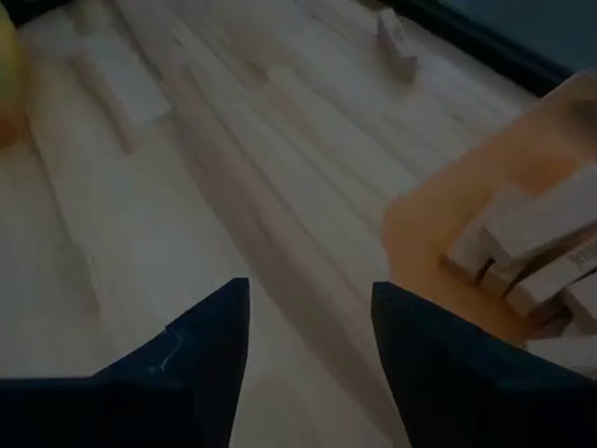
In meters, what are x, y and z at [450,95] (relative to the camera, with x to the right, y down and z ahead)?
(0.132, -0.112, 0.358)

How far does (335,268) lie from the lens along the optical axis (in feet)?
0.943

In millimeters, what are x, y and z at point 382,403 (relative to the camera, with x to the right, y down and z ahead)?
(49, 105, 239)

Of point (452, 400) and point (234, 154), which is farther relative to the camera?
point (234, 154)

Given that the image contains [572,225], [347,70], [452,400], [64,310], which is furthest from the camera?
[347,70]

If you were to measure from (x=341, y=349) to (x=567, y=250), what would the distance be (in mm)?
143

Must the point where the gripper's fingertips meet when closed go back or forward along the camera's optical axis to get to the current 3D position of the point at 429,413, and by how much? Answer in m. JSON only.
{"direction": "back", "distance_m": 0.032}

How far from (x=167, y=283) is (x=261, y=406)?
4.47 inches

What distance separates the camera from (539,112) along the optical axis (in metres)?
0.268

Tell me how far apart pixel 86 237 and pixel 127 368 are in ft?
1.013

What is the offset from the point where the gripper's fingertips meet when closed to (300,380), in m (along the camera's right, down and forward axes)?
(-0.004, 0.078, 0.142)

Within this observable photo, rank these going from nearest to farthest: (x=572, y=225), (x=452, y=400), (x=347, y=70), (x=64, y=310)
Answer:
1. (x=452, y=400)
2. (x=572, y=225)
3. (x=64, y=310)
4. (x=347, y=70)

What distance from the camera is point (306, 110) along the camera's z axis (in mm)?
371

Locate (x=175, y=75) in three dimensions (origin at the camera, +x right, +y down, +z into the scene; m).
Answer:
(-0.131, -0.158, 0.424)

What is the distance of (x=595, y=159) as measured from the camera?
29.9cm

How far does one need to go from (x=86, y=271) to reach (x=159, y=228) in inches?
2.61

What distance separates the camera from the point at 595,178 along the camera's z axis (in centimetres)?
24.8

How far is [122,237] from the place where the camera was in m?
0.323

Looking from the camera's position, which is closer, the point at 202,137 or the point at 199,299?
the point at 199,299

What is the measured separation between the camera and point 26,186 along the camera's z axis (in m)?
0.368

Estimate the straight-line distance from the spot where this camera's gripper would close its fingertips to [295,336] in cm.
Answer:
16.5

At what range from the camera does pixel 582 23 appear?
1.248 feet

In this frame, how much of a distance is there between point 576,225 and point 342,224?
142 mm

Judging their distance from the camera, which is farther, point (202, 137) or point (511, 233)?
point (202, 137)

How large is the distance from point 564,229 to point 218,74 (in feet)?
1.102

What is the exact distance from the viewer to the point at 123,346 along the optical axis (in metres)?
0.275

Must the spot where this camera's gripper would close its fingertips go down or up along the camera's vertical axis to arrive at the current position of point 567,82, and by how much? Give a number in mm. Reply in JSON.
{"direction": "up", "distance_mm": 109}
